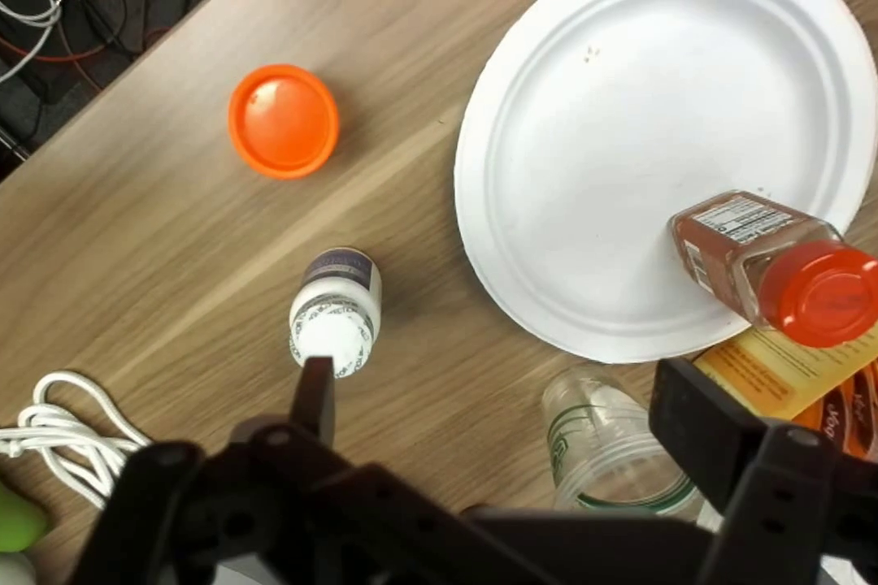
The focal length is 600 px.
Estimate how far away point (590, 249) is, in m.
0.35
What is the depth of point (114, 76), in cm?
134.6
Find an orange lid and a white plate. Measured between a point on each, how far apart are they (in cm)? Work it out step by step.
Orange lid: at (280, 104), depth ≈ 27.4 cm
White plate: at (653, 104), depth ≈ 31.9 cm
Offset across the image ≈ 19.2 cm
Depth offset = 31.9 − 27.4 = 4.5 cm
Total distance = √(offset across the image² + depth offset²) = √(19.2² + 4.5²) = 19.7 cm
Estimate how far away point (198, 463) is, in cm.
10.6
